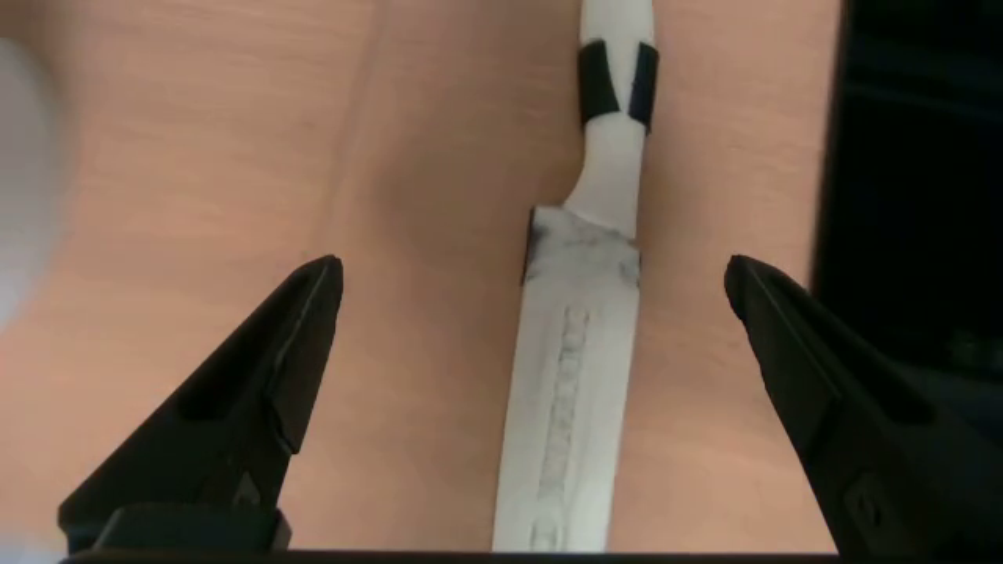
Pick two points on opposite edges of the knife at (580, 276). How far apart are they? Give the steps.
Actual span ~ 4.4 cm
Opposite edges: (526, 269), (638, 284)
Span in the image = sqrt((638 - 526)**2 + (284 - 269)**2) = 113 px
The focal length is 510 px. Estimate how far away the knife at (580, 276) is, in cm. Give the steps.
Depth = focal length * actual span / span in the image = 510 * 4.4 / 113 = 19.9 cm
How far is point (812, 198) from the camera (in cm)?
21.8
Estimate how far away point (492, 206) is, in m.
0.216
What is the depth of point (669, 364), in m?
0.204
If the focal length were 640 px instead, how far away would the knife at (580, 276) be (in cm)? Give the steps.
Depth = focal length * actual span / span in the image = 640 * 4.4 / 113 = 24.9 cm
